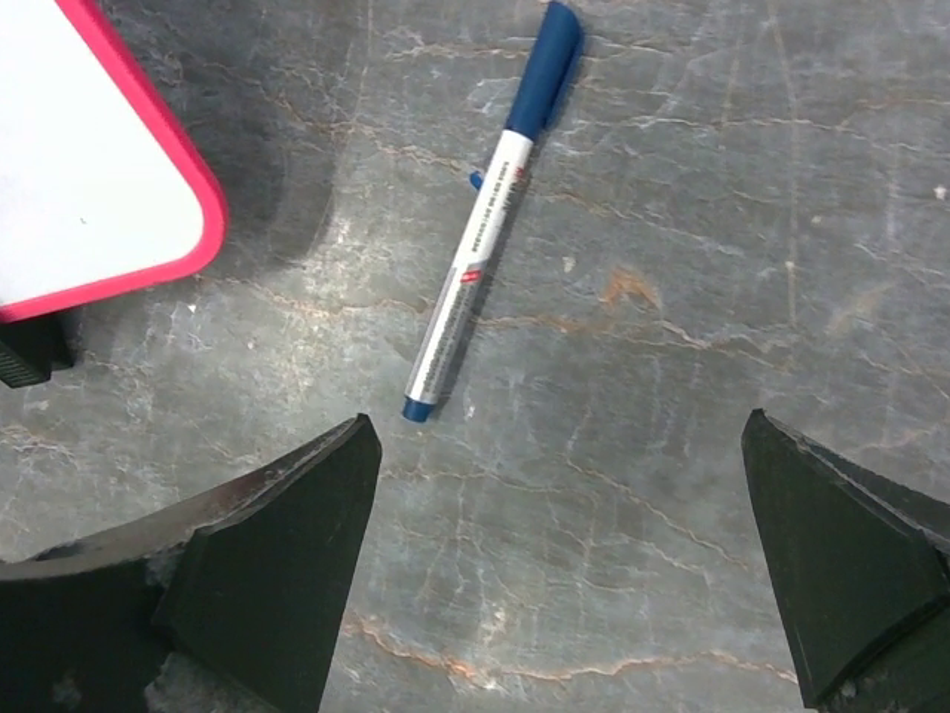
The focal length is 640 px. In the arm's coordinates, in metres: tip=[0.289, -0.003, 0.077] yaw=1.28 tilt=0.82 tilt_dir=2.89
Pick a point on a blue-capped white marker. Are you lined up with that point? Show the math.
Blue-capped white marker: at (558, 43)
Where the gripper would land if lowered vertically: (570, 394)
Offset right in the image ≈ -0.003 m
Offset up in the image ≈ 0.113 m
Image right, in the arm's axes = (cos(yaw), sin(yaw)) = (cos(1.28), sin(1.28)) = (0.287, 0.958)
Image up, in the arm's axes = (-sin(yaw), cos(yaw)) = (-0.958, 0.287)
Move = offset right × image right + offset up × image up = -0.003 × (0.287, 0.958) + 0.113 × (-0.958, 0.287) = (-0.109, 0.030) m
New position = tip + move = (0.289, -0.003) + (-0.109, 0.030) = (0.180, 0.027) m
Distance to move = √((-0.109)² + 0.030²) = 0.113 m
Lined up (within 0.02 m)? 0.113 ≥ 0.02, so no
